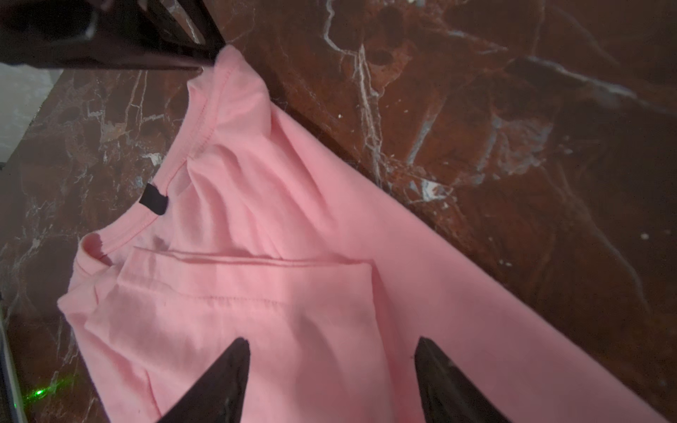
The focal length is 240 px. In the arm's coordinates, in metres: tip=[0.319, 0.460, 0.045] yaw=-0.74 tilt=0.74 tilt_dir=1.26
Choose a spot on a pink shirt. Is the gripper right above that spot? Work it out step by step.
Pink shirt: at (283, 256)
Where the gripper would land: (344, 332)
Offset right in the image: about -0.033 m
Offset up in the image: about 0.035 m
Image right, in the arm's axes = (cos(yaw), sin(yaw)) = (cos(-0.74), sin(-0.74)) = (0.738, -0.674)
Image up, in the arm's axes = (-sin(yaw), cos(yaw)) = (0.674, 0.738)
Move = offset right * image right + offset up * image up = -0.033 * (0.738, -0.674) + 0.035 * (0.674, 0.738) = (-0.001, 0.048) m
Target = tip + move = (0.319, 0.460) + (-0.001, 0.048) = (0.318, 0.508) m
Distance to move = sqrt((-0.001)^2 + 0.048^2) = 0.048 m
Lined up (within 0.02 m)? 0.048 >= 0.02, so no
